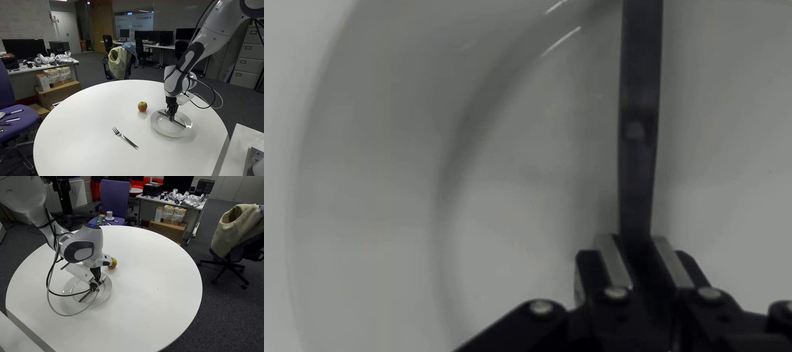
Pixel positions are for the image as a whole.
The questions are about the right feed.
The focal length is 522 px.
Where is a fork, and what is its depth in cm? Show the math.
Location: (640, 71)
Edges: (619, 100), (659, 101)
Size in the image = sqrt((659 - 619)**2 + (101 - 100)**2) = 40 px
Physical size ~ 1.1 cm
Distance = focal length * physical size / size in the image = 522 * 1.1 / 40 = 14.4 cm
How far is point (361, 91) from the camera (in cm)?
14.7
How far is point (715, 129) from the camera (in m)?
0.164
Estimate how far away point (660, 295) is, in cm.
14.3
